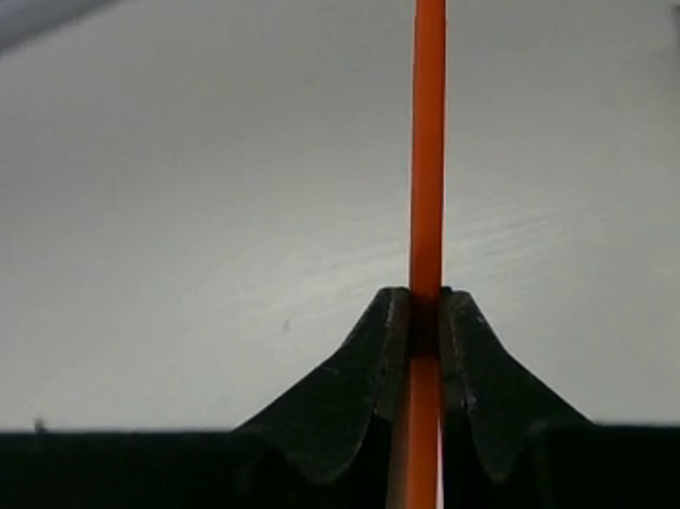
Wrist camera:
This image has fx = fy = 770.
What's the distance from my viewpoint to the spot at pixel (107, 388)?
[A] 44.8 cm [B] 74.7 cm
[A]
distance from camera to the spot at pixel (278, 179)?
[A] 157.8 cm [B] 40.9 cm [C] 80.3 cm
[B]
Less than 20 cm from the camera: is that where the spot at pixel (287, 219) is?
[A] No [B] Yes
[A]
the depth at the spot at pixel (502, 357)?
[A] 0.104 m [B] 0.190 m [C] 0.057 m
[A]
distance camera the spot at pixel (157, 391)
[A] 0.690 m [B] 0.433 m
[B]
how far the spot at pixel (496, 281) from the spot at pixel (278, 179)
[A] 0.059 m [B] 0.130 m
[B]
